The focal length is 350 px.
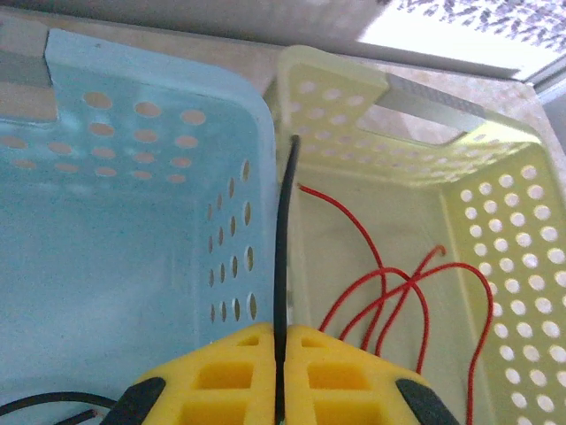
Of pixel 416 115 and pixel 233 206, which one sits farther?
pixel 416 115

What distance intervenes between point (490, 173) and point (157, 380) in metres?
0.270

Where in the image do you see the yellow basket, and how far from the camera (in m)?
(522, 230), 0.239 m

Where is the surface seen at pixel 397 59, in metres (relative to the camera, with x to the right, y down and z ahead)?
(0.127, -0.164, 0.365)

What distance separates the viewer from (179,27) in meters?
0.255

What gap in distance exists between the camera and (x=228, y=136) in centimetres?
13.1

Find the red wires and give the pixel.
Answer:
[362,232]

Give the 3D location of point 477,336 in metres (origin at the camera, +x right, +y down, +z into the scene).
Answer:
(0.152, 0.092, 0.262)

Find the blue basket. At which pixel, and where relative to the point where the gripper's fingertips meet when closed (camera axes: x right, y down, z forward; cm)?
(133, 222), offset (-7.3, -3.1, 8.2)

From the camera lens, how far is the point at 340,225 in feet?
0.780

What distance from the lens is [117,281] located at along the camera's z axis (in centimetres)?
16.4

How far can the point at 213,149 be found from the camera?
141 millimetres

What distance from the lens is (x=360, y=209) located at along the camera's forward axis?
251mm

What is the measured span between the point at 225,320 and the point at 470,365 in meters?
0.202

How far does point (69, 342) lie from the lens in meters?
0.148

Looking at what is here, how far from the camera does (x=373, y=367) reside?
6.9 centimetres

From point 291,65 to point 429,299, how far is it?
19.3 cm

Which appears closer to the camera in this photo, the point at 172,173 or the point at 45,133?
the point at 45,133

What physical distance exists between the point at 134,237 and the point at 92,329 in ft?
0.150

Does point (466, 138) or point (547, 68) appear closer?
point (466, 138)
